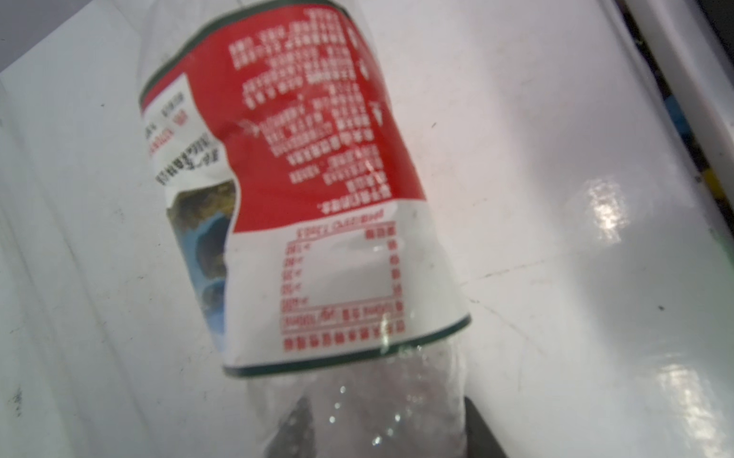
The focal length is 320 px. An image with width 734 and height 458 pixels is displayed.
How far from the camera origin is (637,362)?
0.278 feet

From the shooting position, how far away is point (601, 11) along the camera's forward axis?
0.100 meters

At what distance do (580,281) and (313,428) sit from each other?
3.23 inches

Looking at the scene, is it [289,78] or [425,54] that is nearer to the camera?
[289,78]

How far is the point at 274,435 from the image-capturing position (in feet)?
0.267

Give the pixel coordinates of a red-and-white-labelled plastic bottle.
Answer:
(312,176)

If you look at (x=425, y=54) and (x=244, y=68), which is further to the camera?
(x=425, y=54)

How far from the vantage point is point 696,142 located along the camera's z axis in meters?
0.088

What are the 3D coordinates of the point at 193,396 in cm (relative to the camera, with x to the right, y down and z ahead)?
(-7.1, 6.5, 13.6)

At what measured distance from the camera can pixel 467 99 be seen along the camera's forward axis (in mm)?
110

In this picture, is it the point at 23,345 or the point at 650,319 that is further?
the point at 23,345

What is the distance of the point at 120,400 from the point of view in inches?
5.87

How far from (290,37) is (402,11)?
0.065m

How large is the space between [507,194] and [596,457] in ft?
0.244

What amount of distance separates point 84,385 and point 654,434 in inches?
8.85

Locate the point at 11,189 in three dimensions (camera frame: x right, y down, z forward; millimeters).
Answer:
(-208, -22, 201)

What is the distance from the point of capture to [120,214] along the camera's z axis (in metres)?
0.165

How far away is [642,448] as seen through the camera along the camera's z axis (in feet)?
0.269
